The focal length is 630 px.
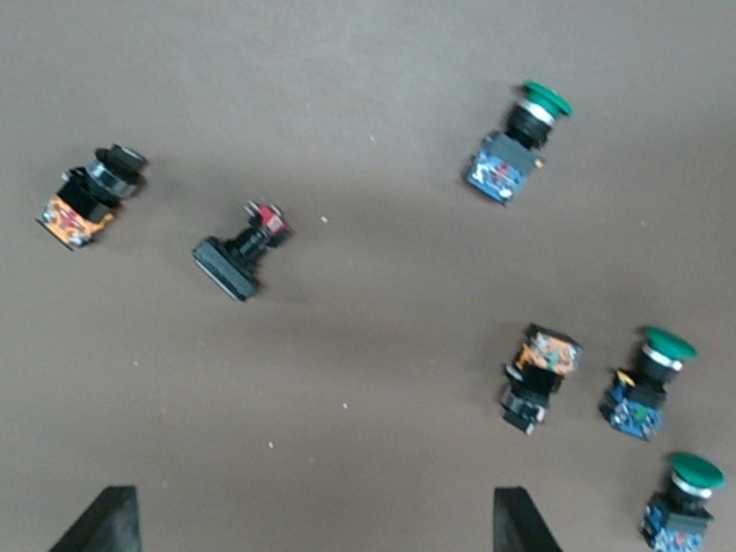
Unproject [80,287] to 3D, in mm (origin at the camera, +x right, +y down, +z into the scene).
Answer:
(-213, 9, 461)

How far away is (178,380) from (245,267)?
0.371ft

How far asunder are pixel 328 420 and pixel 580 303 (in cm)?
21.1

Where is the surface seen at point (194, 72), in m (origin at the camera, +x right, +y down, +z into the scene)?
(-0.118, -0.139, 0.428)

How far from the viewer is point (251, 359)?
47.6 cm

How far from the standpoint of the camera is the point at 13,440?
0.49 metres

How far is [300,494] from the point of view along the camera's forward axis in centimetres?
50.3

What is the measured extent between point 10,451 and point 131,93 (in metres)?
0.30

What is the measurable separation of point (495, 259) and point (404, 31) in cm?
17.1

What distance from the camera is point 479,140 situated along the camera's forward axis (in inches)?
17.40

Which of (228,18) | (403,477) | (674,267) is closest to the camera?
(228,18)

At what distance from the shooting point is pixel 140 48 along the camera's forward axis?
1.390 ft

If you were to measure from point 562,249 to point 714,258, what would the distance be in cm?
11.2

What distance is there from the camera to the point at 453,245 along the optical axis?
459mm

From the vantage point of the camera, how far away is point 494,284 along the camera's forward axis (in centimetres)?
46.6

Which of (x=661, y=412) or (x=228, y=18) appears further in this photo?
(x=661, y=412)

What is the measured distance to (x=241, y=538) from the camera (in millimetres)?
512

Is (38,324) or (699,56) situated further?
(38,324)

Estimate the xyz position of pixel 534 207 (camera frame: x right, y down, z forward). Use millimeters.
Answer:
(119, -49, 453)

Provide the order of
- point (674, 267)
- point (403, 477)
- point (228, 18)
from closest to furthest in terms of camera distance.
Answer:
point (228, 18) → point (674, 267) → point (403, 477)

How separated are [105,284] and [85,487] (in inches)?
6.81

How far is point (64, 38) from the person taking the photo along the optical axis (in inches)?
16.58

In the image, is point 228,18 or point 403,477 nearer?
point 228,18
